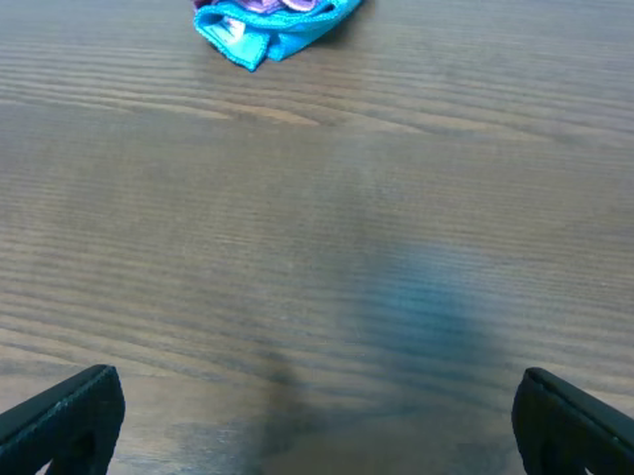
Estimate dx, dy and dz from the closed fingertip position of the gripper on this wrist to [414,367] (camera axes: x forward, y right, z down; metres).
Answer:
(0.106, 0.047, 0.027)

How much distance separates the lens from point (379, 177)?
0.884 ft

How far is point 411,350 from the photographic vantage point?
0.674 feet

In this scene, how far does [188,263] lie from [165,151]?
0.09 metres

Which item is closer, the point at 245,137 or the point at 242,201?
the point at 242,201

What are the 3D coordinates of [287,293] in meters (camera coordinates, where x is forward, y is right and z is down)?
(0.223, -0.015, 0.029)

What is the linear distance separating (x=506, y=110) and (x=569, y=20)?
15.0cm

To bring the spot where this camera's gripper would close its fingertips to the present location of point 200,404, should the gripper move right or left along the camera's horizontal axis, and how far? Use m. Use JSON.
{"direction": "left", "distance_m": 0.051}

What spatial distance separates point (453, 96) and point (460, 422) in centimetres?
22.7

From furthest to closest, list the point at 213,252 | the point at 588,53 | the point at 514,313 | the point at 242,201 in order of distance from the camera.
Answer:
the point at 588,53 → the point at 242,201 → the point at 213,252 → the point at 514,313

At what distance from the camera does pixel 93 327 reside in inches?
8.38

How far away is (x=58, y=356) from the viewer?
0.20 m

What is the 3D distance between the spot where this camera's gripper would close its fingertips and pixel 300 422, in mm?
103

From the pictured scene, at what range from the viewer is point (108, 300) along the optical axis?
22.1cm

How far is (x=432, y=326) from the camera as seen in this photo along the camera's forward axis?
21.3 cm

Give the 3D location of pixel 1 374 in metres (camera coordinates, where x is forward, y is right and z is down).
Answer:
(0.199, -0.149, 0.065)

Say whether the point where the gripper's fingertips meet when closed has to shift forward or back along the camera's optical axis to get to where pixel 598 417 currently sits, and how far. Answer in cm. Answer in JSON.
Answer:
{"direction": "back", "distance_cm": 2.5}

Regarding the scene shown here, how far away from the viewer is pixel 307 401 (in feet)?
0.63

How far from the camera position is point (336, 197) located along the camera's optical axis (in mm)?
260

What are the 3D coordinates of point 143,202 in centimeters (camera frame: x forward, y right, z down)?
(25.9, -10.5, -2.1)

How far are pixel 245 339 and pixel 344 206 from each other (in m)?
0.10

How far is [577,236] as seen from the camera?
24.3 cm

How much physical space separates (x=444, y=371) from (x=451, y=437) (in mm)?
29

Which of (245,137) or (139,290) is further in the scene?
(245,137)

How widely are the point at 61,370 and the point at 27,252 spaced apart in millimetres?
79

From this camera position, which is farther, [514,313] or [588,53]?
[588,53]

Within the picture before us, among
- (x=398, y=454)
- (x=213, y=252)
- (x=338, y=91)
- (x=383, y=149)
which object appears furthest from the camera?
(x=338, y=91)
